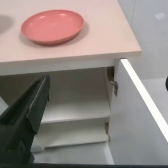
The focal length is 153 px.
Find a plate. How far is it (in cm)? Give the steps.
Location: (52, 26)
Opposite edges: (21, 30), (83, 24)
Apparent size = √((83 − 21)² + (30 − 24)²) = 62 px
Actual size ≈ 16.1 cm
Distance from the camera = focal length × actual size / apparent size = 153 × 16.1 / 62 = 39.7 cm
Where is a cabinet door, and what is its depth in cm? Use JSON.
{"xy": [152, 116], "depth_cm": 27.9}
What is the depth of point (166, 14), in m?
0.89
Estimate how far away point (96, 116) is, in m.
0.65
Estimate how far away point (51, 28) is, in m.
0.43
